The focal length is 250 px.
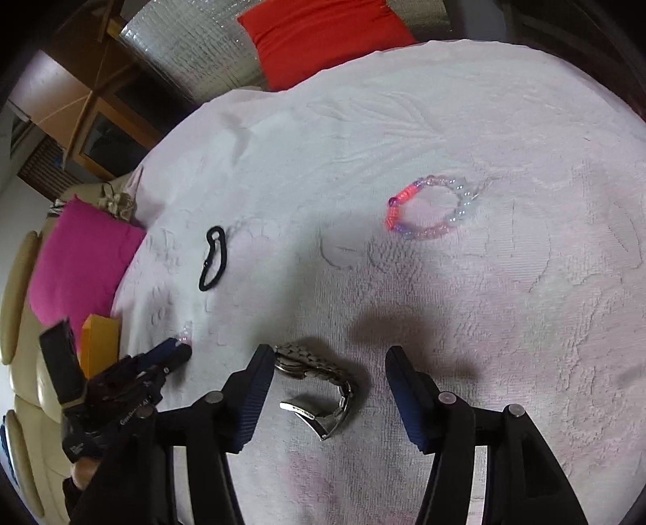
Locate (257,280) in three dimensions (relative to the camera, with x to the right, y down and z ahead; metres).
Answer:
(-0.056, -0.003, 0.197)

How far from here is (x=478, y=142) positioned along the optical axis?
0.146 meters

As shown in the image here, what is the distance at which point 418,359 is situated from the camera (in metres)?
0.121

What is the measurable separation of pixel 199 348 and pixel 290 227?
14.4 cm

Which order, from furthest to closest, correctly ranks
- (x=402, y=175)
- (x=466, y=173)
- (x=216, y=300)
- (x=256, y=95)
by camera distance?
(x=256, y=95), (x=216, y=300), (x=402, y=175), (x=466, y=173)

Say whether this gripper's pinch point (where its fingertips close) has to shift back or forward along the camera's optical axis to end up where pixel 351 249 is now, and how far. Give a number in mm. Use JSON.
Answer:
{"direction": "forward", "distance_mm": 34}

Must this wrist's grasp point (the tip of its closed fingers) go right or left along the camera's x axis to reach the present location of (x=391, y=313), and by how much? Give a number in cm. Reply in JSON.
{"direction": "right", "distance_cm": 3.5}

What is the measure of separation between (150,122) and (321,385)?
1.030m

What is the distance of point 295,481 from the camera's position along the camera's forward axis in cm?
12.2

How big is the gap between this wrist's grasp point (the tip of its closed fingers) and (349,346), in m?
0.017

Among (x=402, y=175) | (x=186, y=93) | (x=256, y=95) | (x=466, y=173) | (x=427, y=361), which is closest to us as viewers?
(x=427, y=361)

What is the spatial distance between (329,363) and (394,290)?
2.26 inches

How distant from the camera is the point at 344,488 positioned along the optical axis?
10.9cm

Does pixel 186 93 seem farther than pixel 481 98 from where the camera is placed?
Yes

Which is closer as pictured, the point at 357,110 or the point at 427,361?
the point at 427,361

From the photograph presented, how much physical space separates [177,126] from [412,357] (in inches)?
30.28

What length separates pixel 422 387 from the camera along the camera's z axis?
8.3 cm

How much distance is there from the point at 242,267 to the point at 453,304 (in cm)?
17.2

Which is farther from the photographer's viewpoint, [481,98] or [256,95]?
[256,95]

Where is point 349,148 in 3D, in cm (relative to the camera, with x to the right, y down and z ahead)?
(2.1, -12.7, 20.7)

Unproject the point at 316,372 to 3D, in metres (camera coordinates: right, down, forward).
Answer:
(-0.006, 0.052, 0.139)

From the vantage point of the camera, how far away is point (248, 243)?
0.215 meters

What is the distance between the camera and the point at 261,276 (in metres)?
0.196

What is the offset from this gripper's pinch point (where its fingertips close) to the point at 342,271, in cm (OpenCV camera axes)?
(0.9, -4.5, 3.2)

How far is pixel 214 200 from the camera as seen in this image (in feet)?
0.993

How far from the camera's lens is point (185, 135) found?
1.423ft
